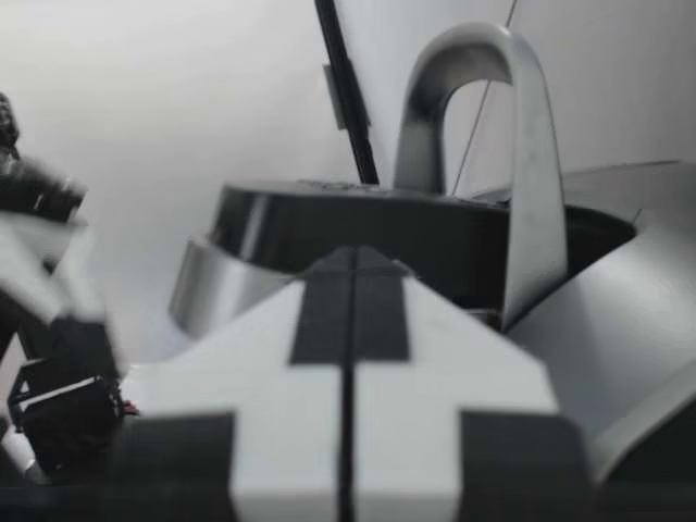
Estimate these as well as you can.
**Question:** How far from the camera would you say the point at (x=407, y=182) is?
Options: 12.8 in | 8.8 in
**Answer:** 12.8 in

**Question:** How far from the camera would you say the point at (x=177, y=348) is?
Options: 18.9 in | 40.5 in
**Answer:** 40.5 in

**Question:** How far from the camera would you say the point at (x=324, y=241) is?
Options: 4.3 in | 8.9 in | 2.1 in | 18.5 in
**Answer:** 8.9 in

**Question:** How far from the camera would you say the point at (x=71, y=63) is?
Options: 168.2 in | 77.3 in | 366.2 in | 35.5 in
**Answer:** 35.5 in

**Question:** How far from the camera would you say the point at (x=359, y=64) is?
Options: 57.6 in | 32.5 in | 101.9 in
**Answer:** 32.5 in

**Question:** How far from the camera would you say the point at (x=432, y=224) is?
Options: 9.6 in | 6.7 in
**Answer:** 9.6 in

